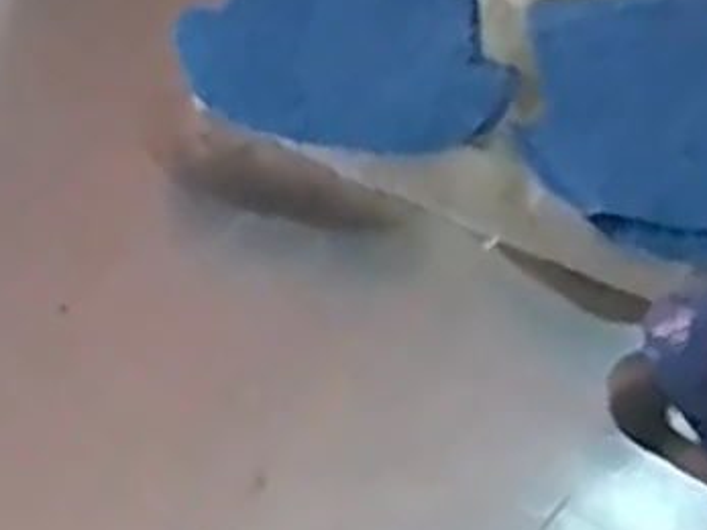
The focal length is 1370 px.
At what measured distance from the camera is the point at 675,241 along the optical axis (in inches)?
20.18

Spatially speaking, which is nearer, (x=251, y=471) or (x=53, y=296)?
(x=251, y=471)

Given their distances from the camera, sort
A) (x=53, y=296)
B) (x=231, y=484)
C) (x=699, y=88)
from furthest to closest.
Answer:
(x=699, y=88)
(x=53, y=296)
(x=231, y=484)

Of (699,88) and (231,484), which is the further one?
(699,88)

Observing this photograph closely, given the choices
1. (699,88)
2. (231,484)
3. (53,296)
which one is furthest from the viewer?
(699,88)

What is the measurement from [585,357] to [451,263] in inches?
2.49

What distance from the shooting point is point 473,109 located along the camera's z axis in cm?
53.6

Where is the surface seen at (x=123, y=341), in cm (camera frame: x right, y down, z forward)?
(-8.3, 2.7, 48.9)

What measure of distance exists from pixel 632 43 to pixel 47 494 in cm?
31.1

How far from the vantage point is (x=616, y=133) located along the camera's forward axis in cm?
54.1

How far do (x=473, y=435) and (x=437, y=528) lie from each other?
4.3cm

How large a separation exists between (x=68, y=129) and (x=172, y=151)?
44mm

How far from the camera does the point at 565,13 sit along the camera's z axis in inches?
23.49

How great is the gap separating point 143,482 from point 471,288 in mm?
156

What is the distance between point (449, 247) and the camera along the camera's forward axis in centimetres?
54.2

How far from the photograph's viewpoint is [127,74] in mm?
613

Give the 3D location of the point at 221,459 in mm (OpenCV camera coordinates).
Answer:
(-44, 65, 453)

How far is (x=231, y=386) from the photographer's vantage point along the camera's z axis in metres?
0.479

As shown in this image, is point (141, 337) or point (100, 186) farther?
point (100, 186)

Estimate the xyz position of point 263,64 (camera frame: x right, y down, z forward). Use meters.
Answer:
(-0.035, -0.078, 0.527)

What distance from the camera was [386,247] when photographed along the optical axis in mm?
539

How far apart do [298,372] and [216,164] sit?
11.5cm

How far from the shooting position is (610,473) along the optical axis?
477 mm
